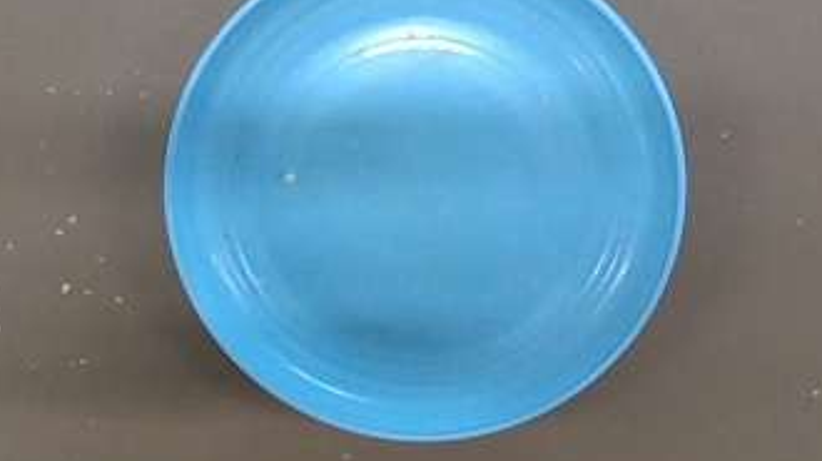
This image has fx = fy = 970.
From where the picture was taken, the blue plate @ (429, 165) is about 0.385 metres away.
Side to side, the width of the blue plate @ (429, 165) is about 0.197 metres.
